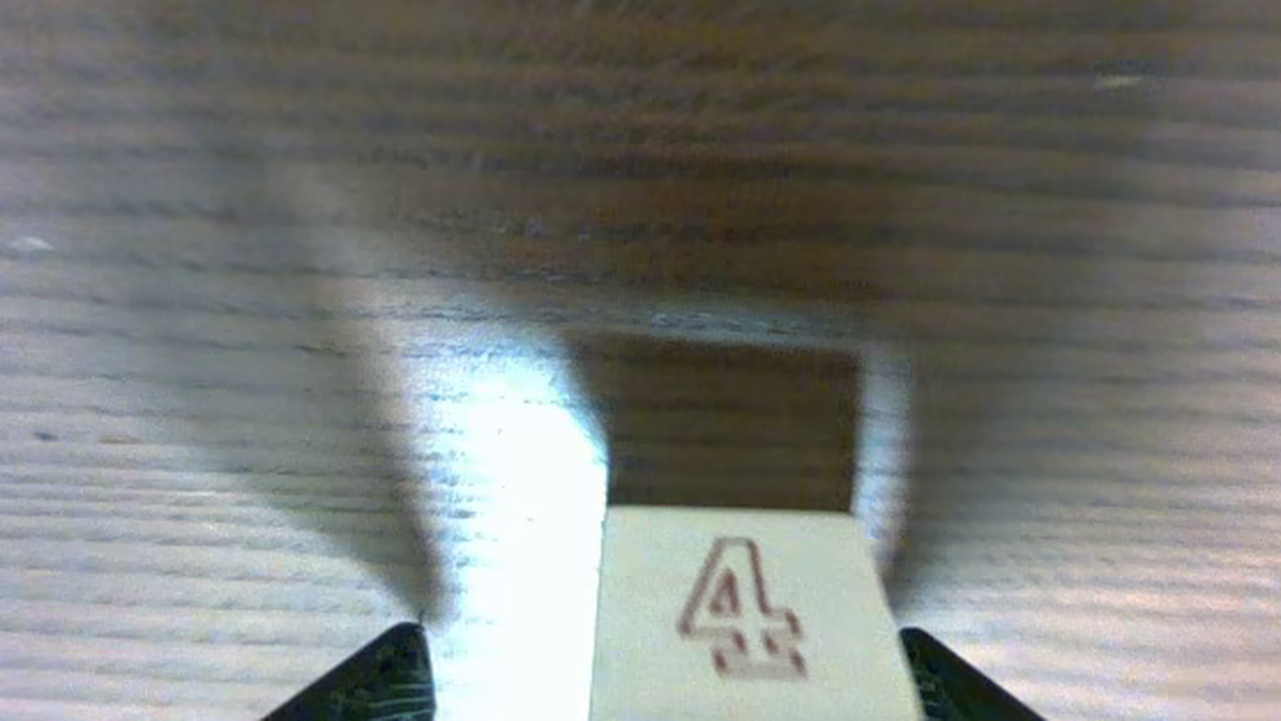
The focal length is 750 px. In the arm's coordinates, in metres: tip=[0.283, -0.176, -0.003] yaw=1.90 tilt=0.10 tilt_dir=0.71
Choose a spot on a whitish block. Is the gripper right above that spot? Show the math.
Whitish block: at (756, 719)
Going straight down, the gripper lands at: (649, 627)
Error right in the picture: about 0.008 m
Error up in the picture: about 0.021 m (measured parallel to the ground, though from here the point appears below the landing spot)
Picture right, in the arm's axes = (cos(yaw), sin(yaw)) = (cos(1.90), sin(1.90)) = (-0.323, 0.946)
Picture up, in the arm's axes = (-sin(yaw), cos(yaw)) = (-0.946, -0.323)
Move = error right * picture right + error up * picture up = 0.008 * (-0.323, 0.946) + 0.021 * (-0.946, -0.323) = (-0.022, 0.001) m
Goal = tip + move = (0.283, -0.176) + (-0.022, 0.001) = (0.261, -0.175) m
Length of the move = sqrt((-0.022)^2 + 0.001^2) = 0.022 m
Lined up (within 0.02 m)? 0.022 >= 0.02, so no
